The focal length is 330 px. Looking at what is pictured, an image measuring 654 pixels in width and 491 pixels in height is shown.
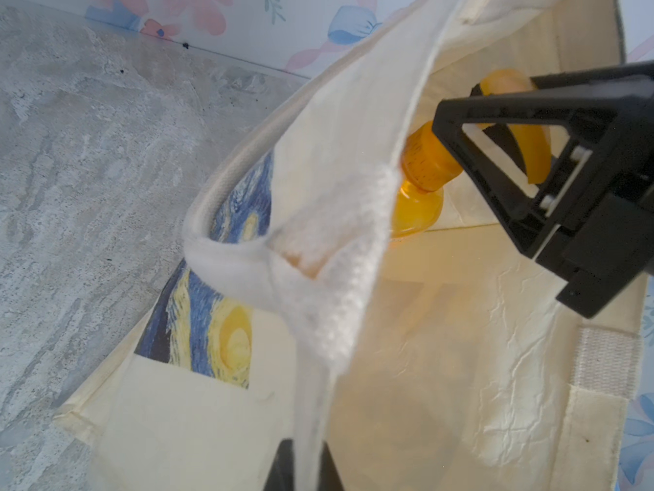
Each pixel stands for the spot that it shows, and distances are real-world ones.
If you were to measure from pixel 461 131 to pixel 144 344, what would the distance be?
28.7cm

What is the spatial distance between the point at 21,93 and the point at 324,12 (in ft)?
1.078

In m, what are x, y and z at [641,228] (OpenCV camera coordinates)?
(0.103, -0.005, 0.116)

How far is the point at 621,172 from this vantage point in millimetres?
120

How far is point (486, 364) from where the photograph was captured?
261 mm

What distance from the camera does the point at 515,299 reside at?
0.272 meters

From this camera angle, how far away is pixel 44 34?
0.311m

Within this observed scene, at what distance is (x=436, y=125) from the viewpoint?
174mm

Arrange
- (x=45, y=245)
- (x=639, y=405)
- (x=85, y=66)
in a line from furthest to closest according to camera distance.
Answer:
(x=639, y=405)
(x=85, y=66)
(x=45, y=245)

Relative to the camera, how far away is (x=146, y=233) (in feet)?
1.009

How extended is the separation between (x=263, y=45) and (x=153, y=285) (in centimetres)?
31.8

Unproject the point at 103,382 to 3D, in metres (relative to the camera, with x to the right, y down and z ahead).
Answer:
(-0.189, 0.108, 0.259)

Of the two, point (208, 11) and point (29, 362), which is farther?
point (208, 11)

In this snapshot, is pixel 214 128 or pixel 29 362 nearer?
pixel 29 362

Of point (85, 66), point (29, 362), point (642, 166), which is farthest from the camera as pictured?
point (85, 66)

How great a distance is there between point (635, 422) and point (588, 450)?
1.970 ft

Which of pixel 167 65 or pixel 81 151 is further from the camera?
pixel 167 65

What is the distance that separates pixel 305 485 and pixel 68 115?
0.372m

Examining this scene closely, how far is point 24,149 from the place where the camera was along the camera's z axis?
0.907 feet

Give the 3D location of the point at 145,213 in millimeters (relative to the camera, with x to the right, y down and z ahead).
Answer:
(-179, -29, 313)

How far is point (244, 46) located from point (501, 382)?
44.6 centimetres

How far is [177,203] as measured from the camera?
0.331 metres

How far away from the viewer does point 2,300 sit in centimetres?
24.0
